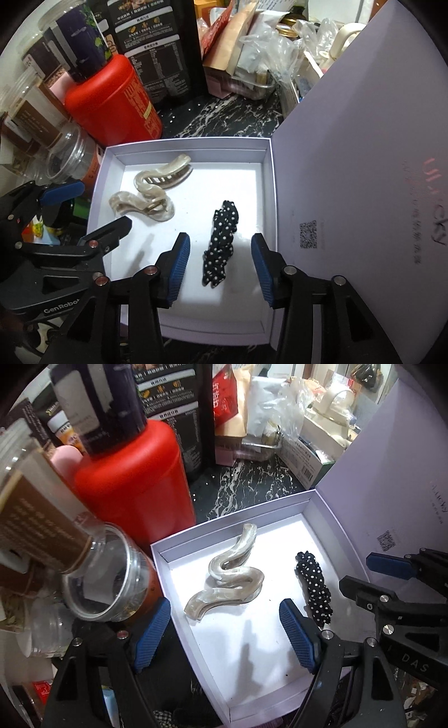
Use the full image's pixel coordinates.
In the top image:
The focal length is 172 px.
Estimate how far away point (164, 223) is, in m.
0.209
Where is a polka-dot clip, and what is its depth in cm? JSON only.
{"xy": [223, 242], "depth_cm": 18.0}
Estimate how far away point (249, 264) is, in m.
0.186
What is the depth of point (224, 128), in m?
0.250
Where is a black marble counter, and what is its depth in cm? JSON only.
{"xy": [224, 118], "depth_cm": 25.7}
